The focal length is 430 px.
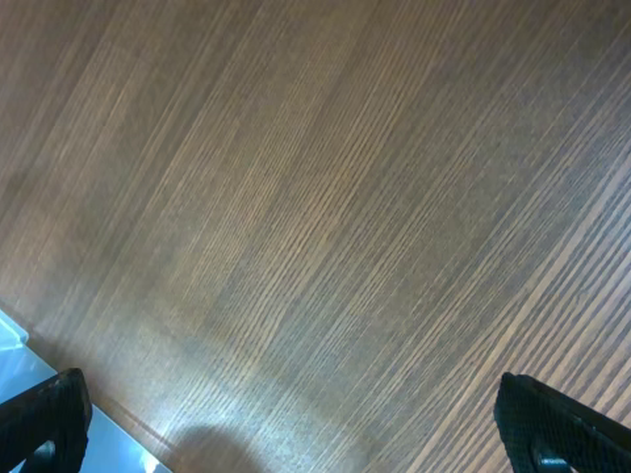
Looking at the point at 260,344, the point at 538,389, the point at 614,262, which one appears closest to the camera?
the point at 538,389

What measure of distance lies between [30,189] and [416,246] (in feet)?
1.076

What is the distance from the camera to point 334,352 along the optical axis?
284 mm

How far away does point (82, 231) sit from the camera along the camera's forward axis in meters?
0.345

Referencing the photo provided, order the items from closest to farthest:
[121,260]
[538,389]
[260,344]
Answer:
[538,389], [260,344], [121,260]

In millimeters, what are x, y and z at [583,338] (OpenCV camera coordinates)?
(151, 57, 243)

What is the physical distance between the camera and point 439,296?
265mm

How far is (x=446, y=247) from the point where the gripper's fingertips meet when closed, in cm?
19.0

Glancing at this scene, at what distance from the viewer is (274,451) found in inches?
11.63

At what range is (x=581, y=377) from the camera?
0.797 ft

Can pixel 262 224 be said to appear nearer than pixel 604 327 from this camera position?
No

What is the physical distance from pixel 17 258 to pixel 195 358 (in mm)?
195

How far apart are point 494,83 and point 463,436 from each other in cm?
21.4

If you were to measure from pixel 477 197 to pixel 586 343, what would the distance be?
0.101 meters

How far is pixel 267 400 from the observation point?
297 mm

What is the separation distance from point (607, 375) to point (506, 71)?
0.598 ft

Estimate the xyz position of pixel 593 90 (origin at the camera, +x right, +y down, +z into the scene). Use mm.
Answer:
(156, -83, 242)

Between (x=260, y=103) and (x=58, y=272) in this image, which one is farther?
(x=58, y=272)

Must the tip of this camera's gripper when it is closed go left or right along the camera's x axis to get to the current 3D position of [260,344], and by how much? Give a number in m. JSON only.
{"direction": "left", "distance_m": 0.036}

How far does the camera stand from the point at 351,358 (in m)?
0.280

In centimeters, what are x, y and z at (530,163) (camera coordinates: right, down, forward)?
(12.5, -4.3, 25.1)

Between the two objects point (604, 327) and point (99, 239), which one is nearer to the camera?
point (604, 327)

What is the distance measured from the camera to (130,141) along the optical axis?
0.332 m

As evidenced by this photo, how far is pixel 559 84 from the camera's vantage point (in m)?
0.247

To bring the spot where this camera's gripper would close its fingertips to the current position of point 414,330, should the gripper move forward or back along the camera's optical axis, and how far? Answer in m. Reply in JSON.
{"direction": "forward", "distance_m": 0.174}

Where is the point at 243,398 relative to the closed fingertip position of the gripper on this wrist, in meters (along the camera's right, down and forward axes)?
(-0.048, 0.081, 0.208)

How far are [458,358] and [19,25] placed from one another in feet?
1.474
